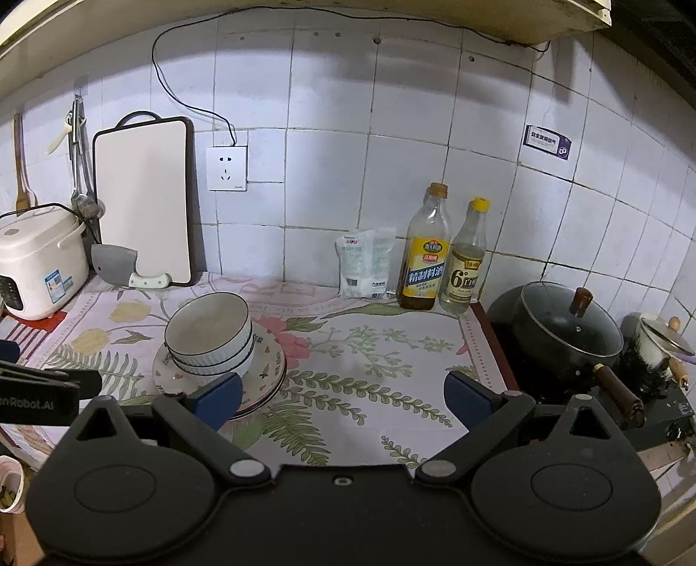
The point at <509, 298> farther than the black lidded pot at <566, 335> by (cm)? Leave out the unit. 25.0
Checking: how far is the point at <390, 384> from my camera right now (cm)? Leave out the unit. 49.7
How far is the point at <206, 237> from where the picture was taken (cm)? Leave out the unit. 67.2
